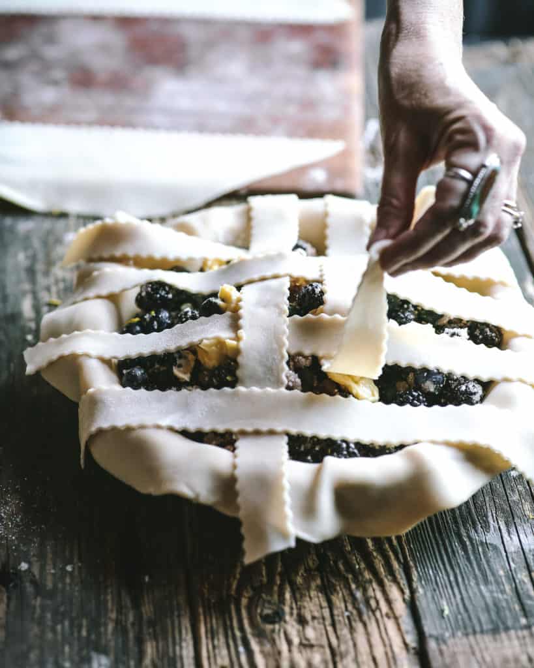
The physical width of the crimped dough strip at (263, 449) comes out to 3.9 cm.
